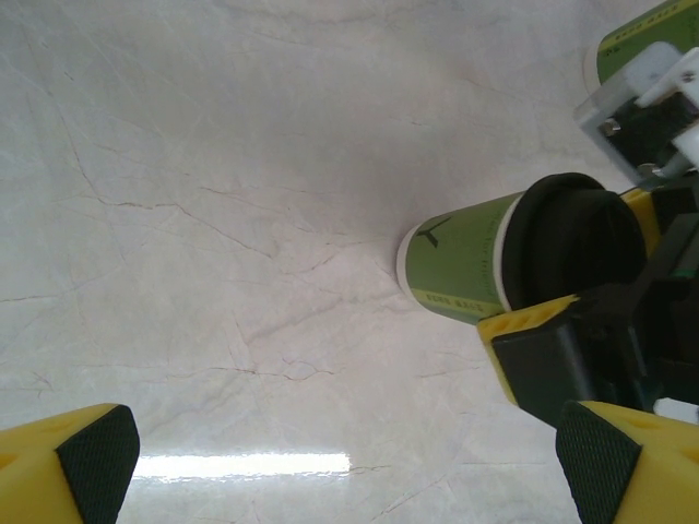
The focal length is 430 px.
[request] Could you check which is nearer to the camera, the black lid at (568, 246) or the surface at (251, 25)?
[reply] The black lid at (568, 246).
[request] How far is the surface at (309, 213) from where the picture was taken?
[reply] Approximately 10.4 in.
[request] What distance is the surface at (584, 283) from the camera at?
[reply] Approximately 7.4 in.
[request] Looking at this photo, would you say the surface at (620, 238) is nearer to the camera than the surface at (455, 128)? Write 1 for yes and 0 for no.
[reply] 1
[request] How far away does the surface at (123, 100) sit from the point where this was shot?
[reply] Approximately 8.5 in.
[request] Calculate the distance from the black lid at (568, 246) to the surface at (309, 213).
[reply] Approximately 5.7 in.
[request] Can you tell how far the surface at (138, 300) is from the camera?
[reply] Approximately 8.6 in.
